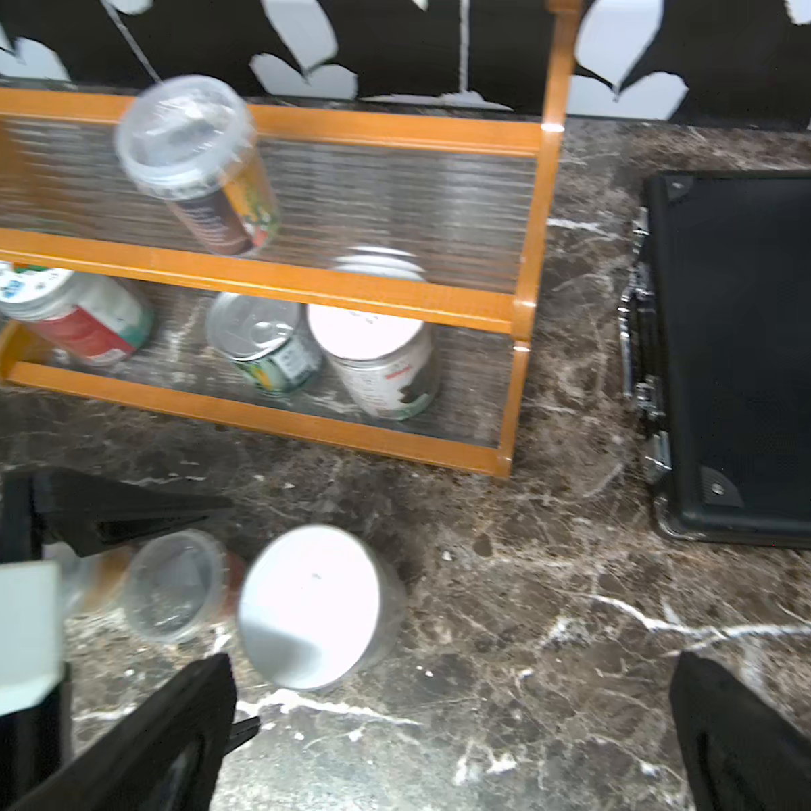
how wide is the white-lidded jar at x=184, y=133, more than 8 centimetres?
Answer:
no
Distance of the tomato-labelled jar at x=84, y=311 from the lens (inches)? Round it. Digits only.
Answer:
15
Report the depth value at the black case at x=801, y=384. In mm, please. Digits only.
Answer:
323
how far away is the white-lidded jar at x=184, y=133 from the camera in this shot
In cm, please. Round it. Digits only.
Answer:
24
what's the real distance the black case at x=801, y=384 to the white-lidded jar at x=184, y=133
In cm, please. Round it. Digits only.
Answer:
42
